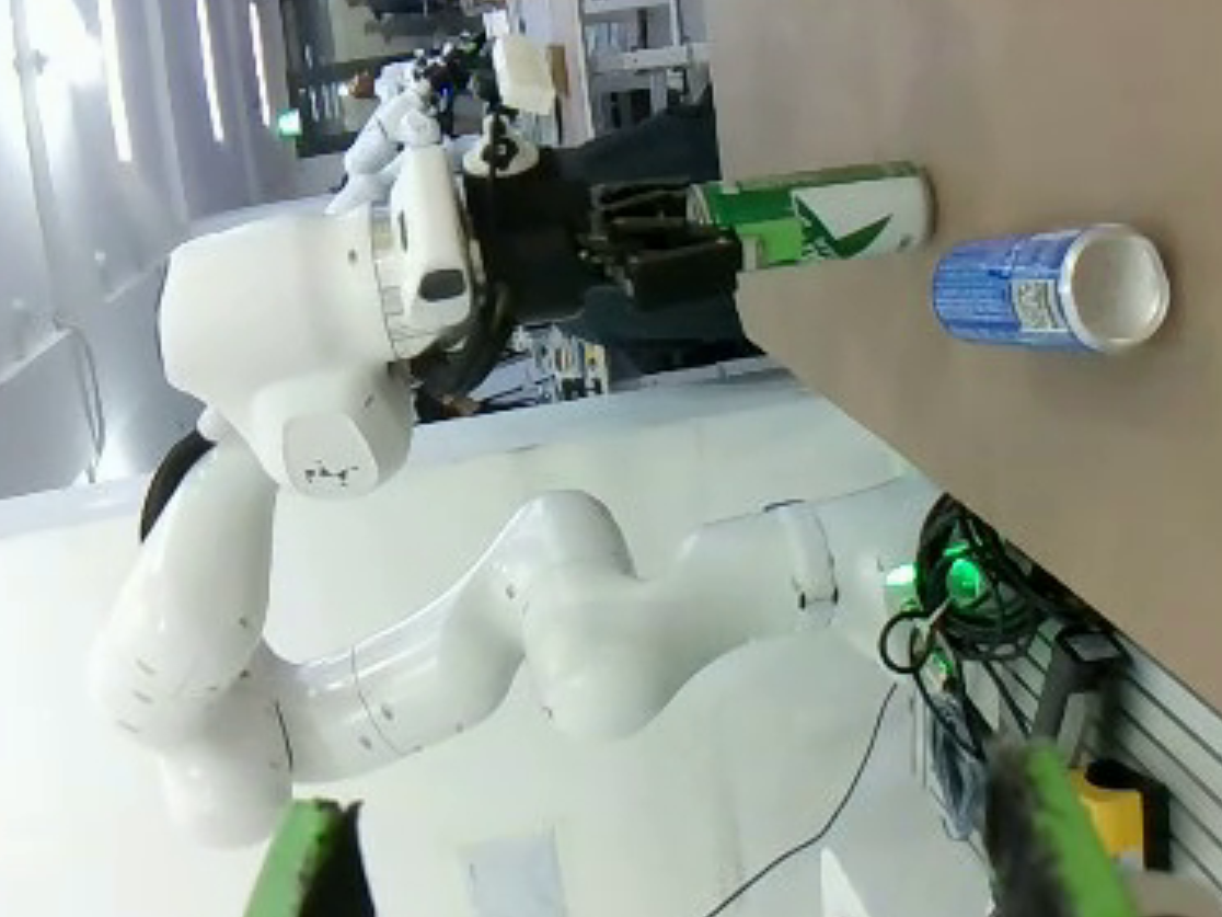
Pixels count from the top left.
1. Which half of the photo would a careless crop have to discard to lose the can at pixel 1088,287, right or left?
Right
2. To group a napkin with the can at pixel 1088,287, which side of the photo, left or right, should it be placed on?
Right
